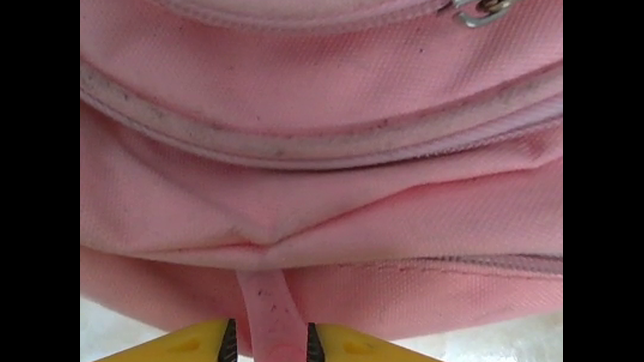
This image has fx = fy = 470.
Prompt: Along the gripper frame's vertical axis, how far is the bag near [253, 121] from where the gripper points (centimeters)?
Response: It's 4.2cm up.

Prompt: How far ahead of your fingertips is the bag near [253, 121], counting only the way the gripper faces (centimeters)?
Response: Something like 1.4cm.

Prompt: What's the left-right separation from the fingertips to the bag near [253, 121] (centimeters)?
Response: I'd say 0.4cm left.

